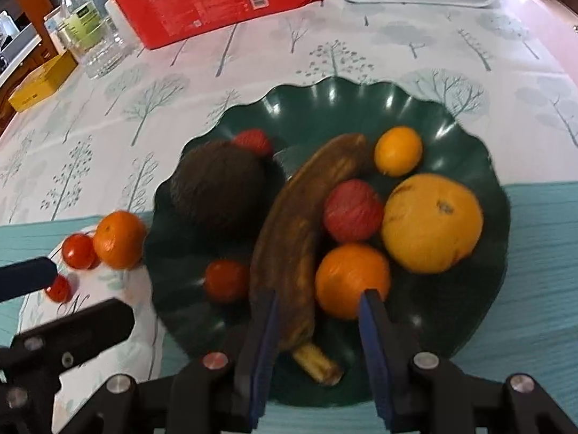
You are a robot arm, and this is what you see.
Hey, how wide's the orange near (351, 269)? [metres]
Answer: 0.038 m.
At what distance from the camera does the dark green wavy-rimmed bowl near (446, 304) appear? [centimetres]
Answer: 15.8 cm.
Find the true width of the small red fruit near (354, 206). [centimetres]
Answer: 3.2 cm.
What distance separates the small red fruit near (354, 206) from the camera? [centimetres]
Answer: 16.6 cm.
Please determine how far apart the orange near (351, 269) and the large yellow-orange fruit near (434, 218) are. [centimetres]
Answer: 4.8 cm.
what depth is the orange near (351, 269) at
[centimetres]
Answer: 15.8 cm.
